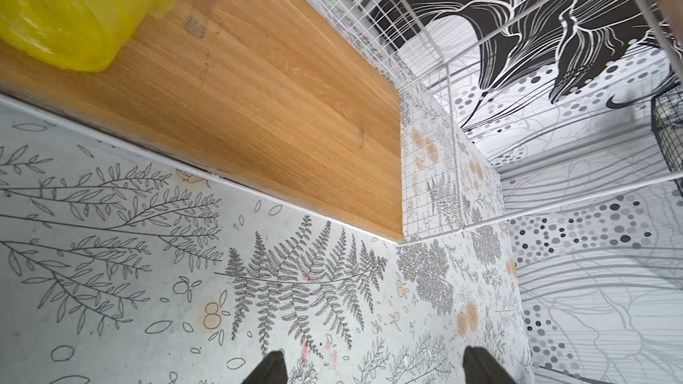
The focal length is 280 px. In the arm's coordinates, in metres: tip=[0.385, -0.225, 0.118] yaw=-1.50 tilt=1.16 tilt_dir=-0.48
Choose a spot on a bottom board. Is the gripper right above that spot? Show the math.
Bottom board: at (272, 102)
Going straight down, the gripper lands at: (227, 351)
Offset right in the picture ≈ -0.007 m, ignoring height (the point only appears right of the landing spot because of the viewpoint)
Offset up in the picture ≈ 0.155 m
Picture right, in the arm's axes = (cos(yaw), sin(yaw)) = (cos(-1.50), sin(-1.50)) = (0.071, -0.997)
Picture up, in the arm's axes = (-sin(yaw), cos(yaw)) = (0.997, 0.071)
Move = offset right × picture right + offset up × picture up = -0.007 × (0.071, -0.997) + 0.155 × (0.997, 0.071) = (0.154, 0.018) m
New position = tip + move = (0.385, -0.225) + (0.154, 0.018) = (0.539, -0.207) m
Distance to move = √(0.154² + 0.018²) = 0.155 m
Lined up (within 0.02 m)? 0.155 ≥ 0.02, so no
